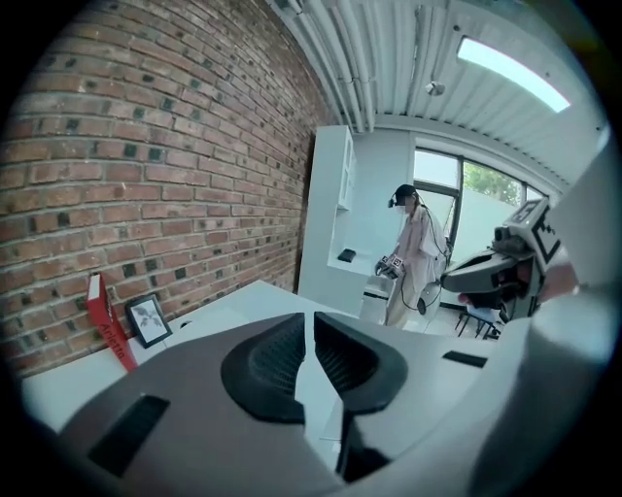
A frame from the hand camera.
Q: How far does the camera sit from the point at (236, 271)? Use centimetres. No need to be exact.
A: 71 cm
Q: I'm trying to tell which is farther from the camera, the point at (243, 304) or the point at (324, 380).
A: The point at (243, 304)
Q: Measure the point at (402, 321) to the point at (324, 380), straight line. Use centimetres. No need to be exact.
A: 109 cm
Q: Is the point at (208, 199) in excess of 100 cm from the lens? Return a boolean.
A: False
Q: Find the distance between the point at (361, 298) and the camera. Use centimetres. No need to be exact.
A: 113 cm
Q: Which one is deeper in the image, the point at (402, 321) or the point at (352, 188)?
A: The point at (352, 188)
